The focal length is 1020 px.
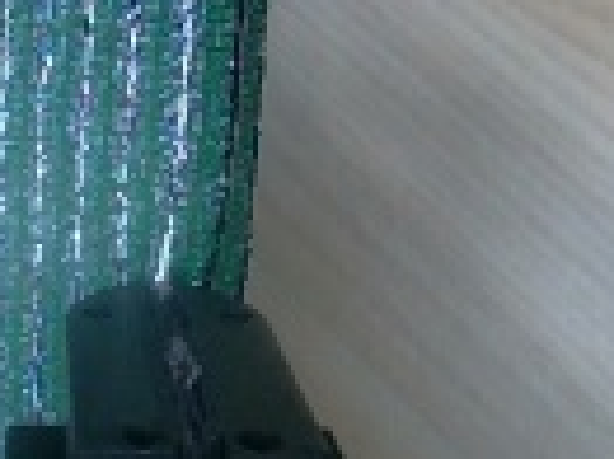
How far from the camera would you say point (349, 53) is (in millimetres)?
238

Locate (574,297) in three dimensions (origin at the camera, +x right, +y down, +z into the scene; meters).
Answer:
(0.055, 0.015, 0.239)

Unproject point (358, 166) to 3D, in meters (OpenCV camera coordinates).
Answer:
(0.010, -0.014, 0.235)

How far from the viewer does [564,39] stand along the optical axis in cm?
24.6

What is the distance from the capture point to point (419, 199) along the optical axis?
23.6 centimetres

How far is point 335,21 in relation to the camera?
0.782ft

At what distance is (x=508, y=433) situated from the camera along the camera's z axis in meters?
0.233

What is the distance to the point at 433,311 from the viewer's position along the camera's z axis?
233 mm

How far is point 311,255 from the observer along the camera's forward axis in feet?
0.757

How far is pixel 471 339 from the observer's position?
0.234 m

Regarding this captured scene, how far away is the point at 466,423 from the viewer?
0.760ft
